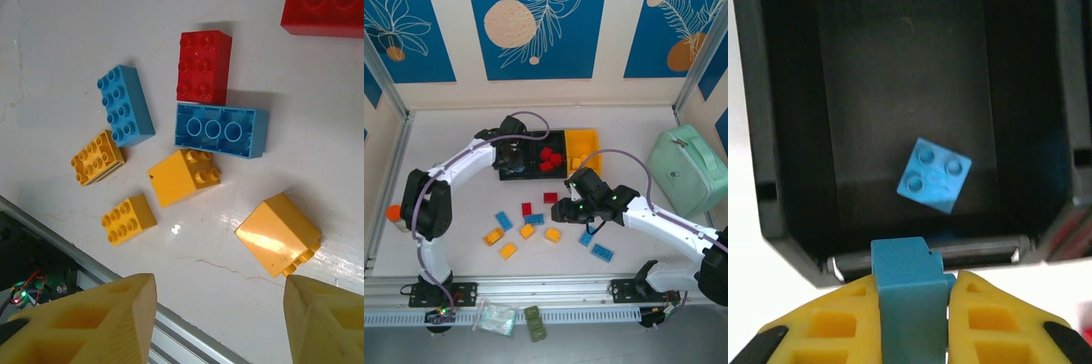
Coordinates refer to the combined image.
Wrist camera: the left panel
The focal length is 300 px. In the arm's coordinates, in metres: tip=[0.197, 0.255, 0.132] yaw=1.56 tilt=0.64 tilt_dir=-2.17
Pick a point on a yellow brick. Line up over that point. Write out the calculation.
Yellow brick: at (279, 233)
Where the gripper would land: (317, 214)
Error right in the image ≈ -0.014 m
Error up in the image ≈ -0.007 m
Image right, in the arm's axes = (cos(yaw), sin(yaw)) = (cos(1.56), sin(1.56)) = (0.011, 1.000)
Image up, in the arm's axes = (-sin(yaw), cos(yaw)) = (-1.000, 0.011)
Move = error right × image right + error up × image up = -0.014 × (0.011, 1.000) + (-0.007) × (-1.000, 0.011) = (0.007, -0.014) m
New position = tip + move = (0.197, 0.255) + (0.007, -0.014) = (0.204, 0.241) m
Length of the move = √(0.007² + (-0.014)²) = 0.016 m
Lined up already (within 0.02 m)? 0.016 < 0.02, so yes
